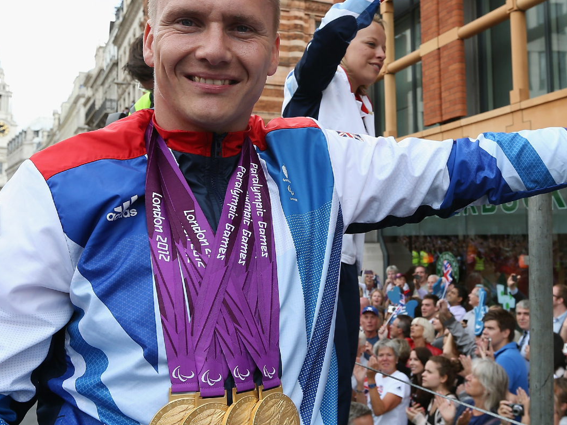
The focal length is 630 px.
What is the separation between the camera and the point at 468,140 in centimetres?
136

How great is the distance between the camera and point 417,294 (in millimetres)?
7119

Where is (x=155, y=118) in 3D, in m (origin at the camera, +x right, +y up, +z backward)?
(-0.26, 0.20, -1.37)

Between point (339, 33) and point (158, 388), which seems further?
point (339, 33)

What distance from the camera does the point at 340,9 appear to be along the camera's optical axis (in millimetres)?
2038

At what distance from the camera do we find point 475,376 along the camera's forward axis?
3.68 m

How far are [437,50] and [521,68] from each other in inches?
85.6

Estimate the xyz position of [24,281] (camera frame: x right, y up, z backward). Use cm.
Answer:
(-42, -11, -111)

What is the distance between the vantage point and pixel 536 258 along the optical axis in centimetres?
185

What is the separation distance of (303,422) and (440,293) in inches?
231

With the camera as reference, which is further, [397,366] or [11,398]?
[397,366]

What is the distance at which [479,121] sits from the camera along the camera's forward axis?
966 cm

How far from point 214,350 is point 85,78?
6656cm

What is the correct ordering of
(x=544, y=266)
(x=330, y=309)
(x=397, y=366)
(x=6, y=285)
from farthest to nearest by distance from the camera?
(x=397, y=366) > (x=544, y=266) > (x=330, y=309) > (x=6, y=285)

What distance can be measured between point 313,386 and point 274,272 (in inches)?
9.6

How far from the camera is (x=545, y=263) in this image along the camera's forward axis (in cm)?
184

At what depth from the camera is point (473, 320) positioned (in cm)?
526

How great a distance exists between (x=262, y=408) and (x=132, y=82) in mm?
34535

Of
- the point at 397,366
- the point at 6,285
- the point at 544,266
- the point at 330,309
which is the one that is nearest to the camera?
the point at 6,285

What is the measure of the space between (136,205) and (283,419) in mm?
487

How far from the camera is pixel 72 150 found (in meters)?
1.26

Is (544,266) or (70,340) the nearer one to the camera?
(70,340)

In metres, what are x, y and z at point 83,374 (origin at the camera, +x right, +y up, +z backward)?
(-0.35, -0.29, -1.17)
